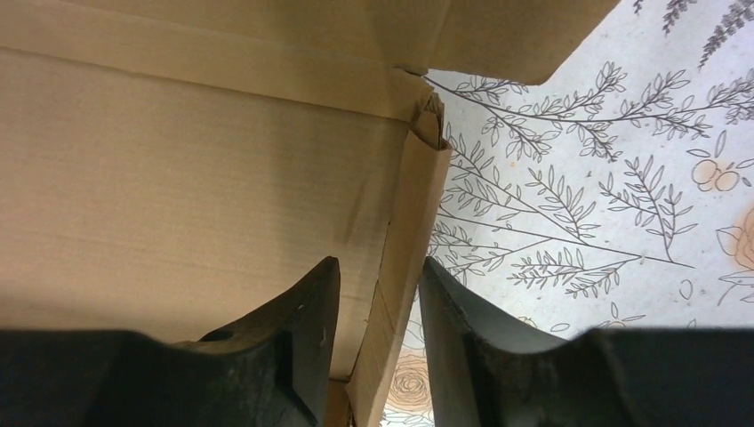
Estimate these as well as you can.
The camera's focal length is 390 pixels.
[request] Verify: TCP axis passes within 0.03 m of the box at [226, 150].
[reply] no
[request] Could you estimate how far the cardboard strip at [64, 30] is from the fingertips of the gripper? Measure in metres. Tell me briefly.
[reply] About 0.127 m.
[request] If the hand keeps moving straight where it points, how far until the fingertips are level with the box? Measure in metres. Tell me briefly.
[reply] 0.028 m along the approach axis.
